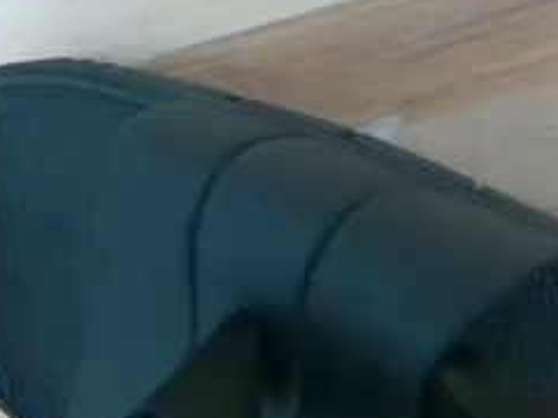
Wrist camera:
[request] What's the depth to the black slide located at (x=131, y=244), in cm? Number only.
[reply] 13.4
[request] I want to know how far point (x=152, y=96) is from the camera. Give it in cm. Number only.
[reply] 14.9
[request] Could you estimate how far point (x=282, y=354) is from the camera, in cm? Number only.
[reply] 10.9
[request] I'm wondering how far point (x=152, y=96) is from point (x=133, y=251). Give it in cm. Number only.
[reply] 3.4
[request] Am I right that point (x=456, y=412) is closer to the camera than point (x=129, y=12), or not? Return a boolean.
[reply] True
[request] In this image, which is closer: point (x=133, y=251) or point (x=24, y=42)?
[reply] point (x=133, y=251)
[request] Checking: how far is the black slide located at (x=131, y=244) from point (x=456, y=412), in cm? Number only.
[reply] 7.2
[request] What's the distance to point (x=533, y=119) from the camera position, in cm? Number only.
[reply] 14.4
